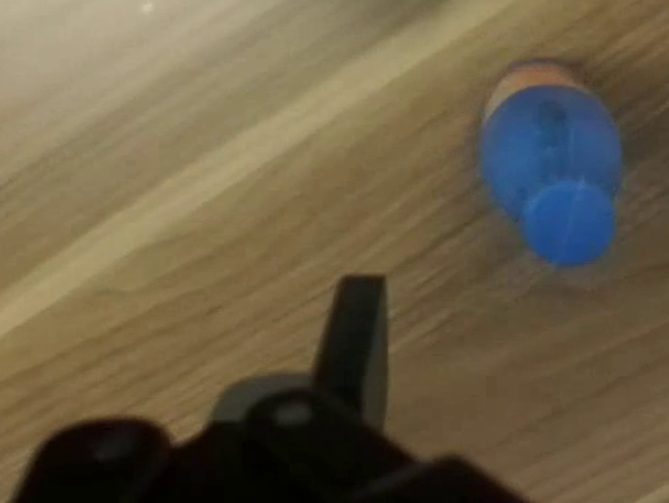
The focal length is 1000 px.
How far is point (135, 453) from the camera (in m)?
0.105
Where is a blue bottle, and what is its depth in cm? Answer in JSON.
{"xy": [552, 145], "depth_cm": 20.6}
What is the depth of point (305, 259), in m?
0.302
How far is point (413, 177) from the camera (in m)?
0.294
